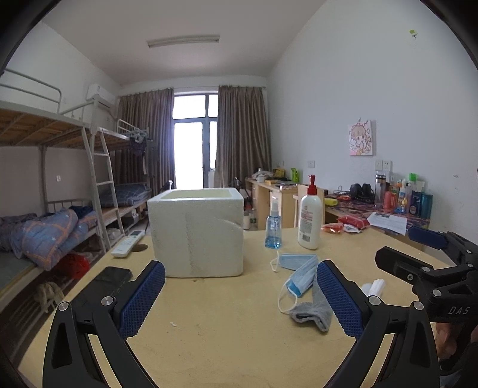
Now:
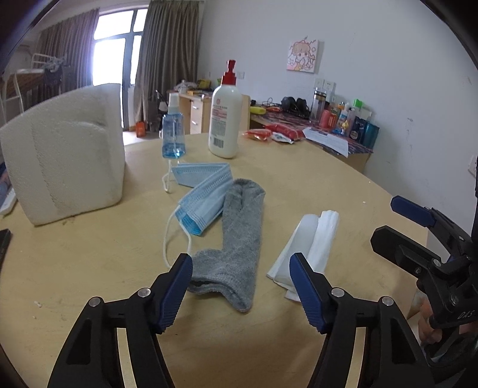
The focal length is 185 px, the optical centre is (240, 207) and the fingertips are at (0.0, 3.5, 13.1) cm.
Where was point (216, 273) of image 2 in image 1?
[312, 311]
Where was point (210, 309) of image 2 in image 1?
[304, 332]
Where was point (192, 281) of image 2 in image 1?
[298, 315]
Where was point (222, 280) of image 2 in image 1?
[315, 314]
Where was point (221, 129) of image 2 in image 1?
[308, 228]
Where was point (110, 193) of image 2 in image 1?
[237, 268]
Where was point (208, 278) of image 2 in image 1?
[308, 313]
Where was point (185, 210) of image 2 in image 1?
[292, 281]
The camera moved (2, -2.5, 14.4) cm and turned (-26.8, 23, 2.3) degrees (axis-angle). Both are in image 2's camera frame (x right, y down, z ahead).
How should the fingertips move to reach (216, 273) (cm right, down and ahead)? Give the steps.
Same point in image 1: (312, 311)
Lens distortion: too large to triangulate
Depth ≈ 13.5 cm
Right of the camera ≈ -1.9 cm
Down from the camera ≈ 5.0 cm
Offset = (right, down, depth) − fingertips = (-1.9, 5.0, 13.5) − (0.0, 3.5, 13.1) = (-1.9, 1.5, 0.4) cm
Between the fingers? maybe
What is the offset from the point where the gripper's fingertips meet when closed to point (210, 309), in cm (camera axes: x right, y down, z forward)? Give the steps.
Same point in image 1: (304, 332)
Lens distortion: too large to triangulate
Depth ≈ 13.1 cm
Right of the camera ≈ -2.4 cm
Down from the camera ≈ 8.2 cm
Offset = (right, down, depth) − fingertips = (-2.4, 8.2, 13.1) − (0.0, 3.5, 13.1) = (-2.4, 4.7, 0.0) cm
Between the fingers? no
